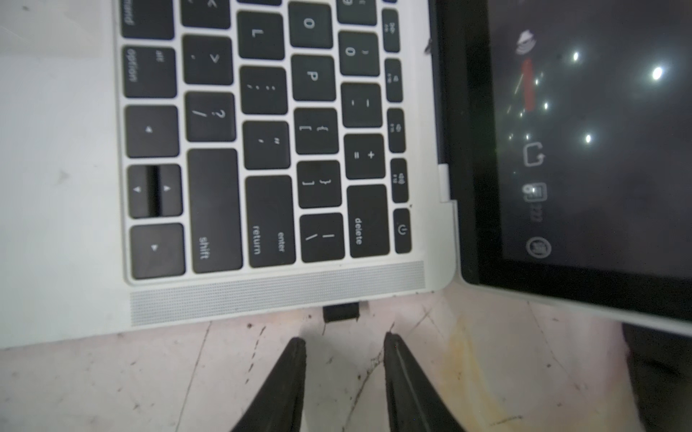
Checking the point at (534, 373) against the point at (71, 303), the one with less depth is the point at (71, 303).
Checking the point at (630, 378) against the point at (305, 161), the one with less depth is the point at (305, 161).
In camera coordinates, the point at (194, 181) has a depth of 3 inches.
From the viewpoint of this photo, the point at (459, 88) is 4 inches away.
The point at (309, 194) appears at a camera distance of 4 inches.
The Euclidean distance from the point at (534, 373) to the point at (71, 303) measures 8 inches.
